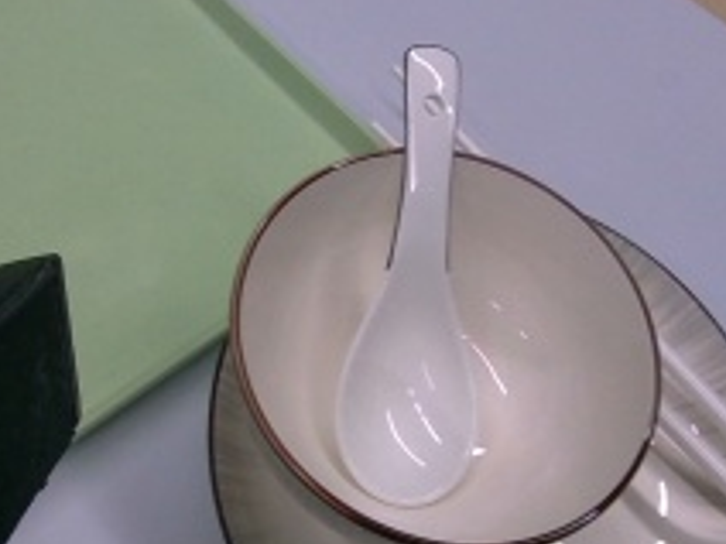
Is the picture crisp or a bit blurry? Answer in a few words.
A bit blurry.
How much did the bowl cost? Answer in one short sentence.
The photo doesn't show what the bowl cost, so I can't tell.
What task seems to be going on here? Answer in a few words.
Possibly arranging or clearing tableware.
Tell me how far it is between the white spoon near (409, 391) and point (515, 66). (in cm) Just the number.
20.0
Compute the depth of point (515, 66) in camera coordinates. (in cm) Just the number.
35.9
